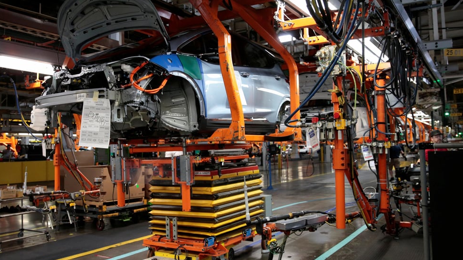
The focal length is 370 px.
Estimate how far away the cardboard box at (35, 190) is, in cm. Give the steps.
Edge pixels: (23, 190), (46, 188)
Actual size ~ 40.3 cm
Size in pixels = sqrt((46 - 23)**2 + (190 - 188)**2) = 23 px
Distance from the camera = focal length * actual size / size in pixels = 370 * 40.3 / 23 = 648.3 cm
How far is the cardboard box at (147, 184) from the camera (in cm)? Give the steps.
Edge pixels: (148, 165), (148, 199)
Actual size ~ 39.4 cm
Size in pixels = 199 - 165 = 34 px
Distance from the camera = focal length * actual size / size in pixels = 370 * 39.4 / 34 = 428.8 cm
